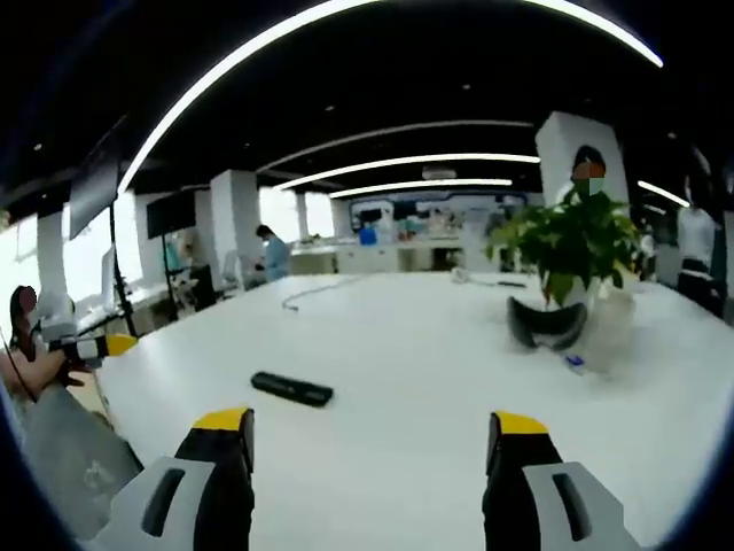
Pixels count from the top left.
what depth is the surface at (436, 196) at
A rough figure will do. I'd say 513 cm.
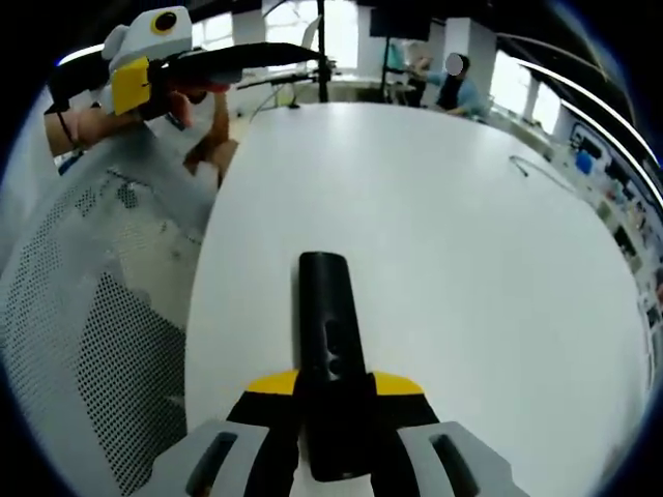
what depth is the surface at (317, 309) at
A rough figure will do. I'd say 12 cm.
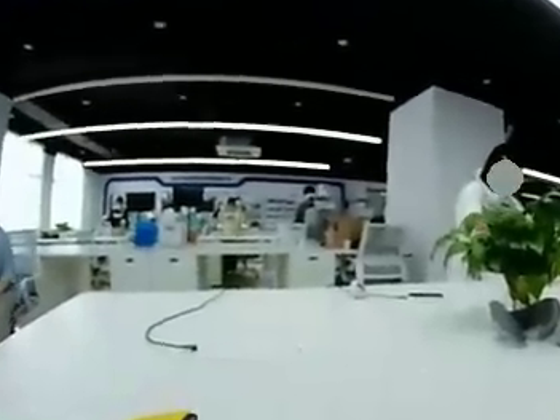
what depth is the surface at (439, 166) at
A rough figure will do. I'd say 293 cm.
